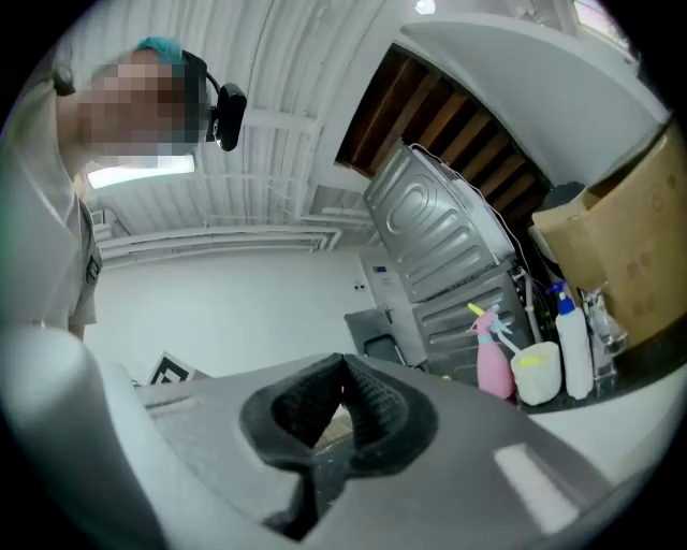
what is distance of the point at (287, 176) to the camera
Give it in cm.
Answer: 158.8 cm
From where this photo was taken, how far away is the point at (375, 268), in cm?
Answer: 289.5 cm
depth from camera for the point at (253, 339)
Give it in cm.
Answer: 166.3 cm
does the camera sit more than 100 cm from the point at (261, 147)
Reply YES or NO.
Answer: YES
